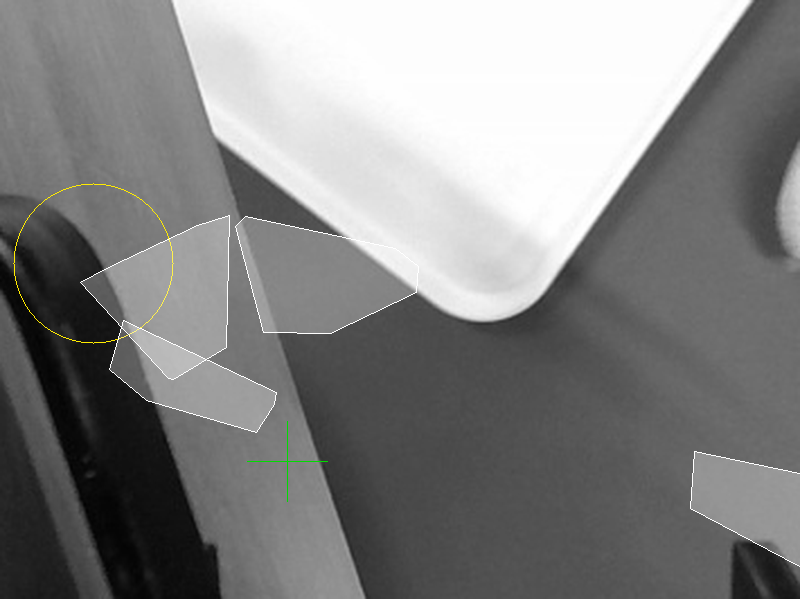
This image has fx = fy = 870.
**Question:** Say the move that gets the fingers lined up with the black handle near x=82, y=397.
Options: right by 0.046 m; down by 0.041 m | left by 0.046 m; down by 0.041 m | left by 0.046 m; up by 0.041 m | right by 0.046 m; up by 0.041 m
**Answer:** left by 0.046 m; up by 0.041 m

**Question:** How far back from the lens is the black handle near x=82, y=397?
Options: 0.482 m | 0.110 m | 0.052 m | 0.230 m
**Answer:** 0.110 m

